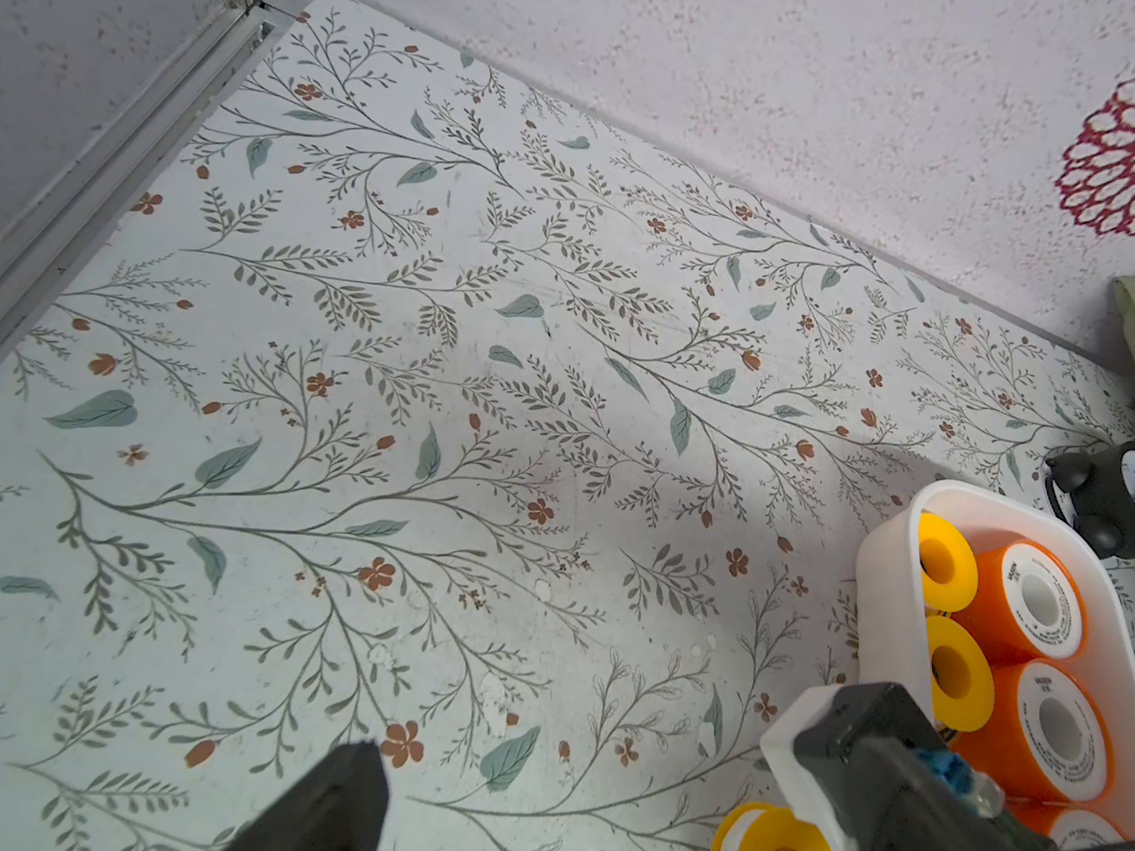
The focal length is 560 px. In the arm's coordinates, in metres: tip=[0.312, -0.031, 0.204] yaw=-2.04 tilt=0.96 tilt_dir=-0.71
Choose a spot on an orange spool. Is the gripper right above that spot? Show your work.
Orange spool: pixel (1021, 617)
Spot straight below the gripper: (497, 755)
Offset right in the picture ≈ 0.301 m
Offset up in the picture ≈ 0.066 m
Picture right, in the arm's axes = (cos(yaw), sin(yaw)) = (cos(-2.04), sin(-2.04)) = (-0.452, -0.892)
Picture up, in the arm's axes = (-sin(yaw), cos(yaw)) = (0.892, -0.452)
Move = offset right × picture right + offset up × picture up = 0.301 × (-0.452, -0.892) + 0.066 × (0.892, -0.452) = (-0.077, -0.298) m
Target = tip + move = (0.312, -0.031) + (-0.077, -0.298) = (0.235, -0.329) m
Distance to move = √((-0.077)² + (-0.298)²) = 0.308 m
Lined up (within 0.02 m)? 0.308 ≥ 0.02, so no
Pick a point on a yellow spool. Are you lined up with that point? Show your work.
Yellow spool: pixel (949, 573)
Spot straight below the gripper: (497, 755)
Offset right in the picture ≈ 0.260 m
Offset up in the picture ≈ 0.090 m
Picture right, in the arm's axes = (cos(yaw), sin(yaw)) = (cos(-2.04), sin(-2.04)) = (-0.452, -0.892)
Picture up, in the arm's axes = (-sin(yaw), cos(yaw)) = (0.892, -0.452)
Move = offset right × picture right + offset up × picture up = 0.260 × (-0.452, -0.892) + 0.090 × (0.892, -0.452) = (-0.037, -0.273) m
Target = tip + move = (0.312, -0.031) + (-0.037, -0.273) = (0.275, -0.304) m
Distance to move = √((-0.037)² + (-0.273)²) = 0.275 m
Lined up (within 0.02 m)? 0.275 ≥ 0.02, so no
